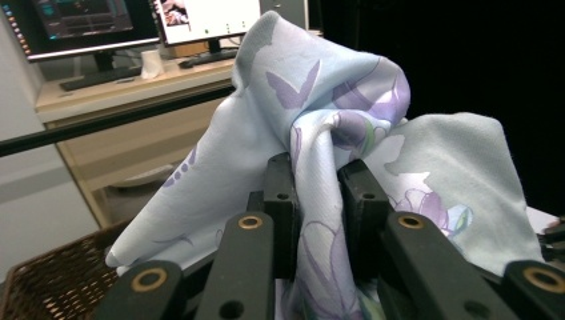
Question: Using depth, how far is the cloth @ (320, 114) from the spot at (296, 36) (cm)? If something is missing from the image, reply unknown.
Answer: About 2.9 cm.

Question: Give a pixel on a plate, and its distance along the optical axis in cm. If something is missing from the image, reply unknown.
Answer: unknown

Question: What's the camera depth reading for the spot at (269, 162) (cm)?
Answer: 9.8 cm.

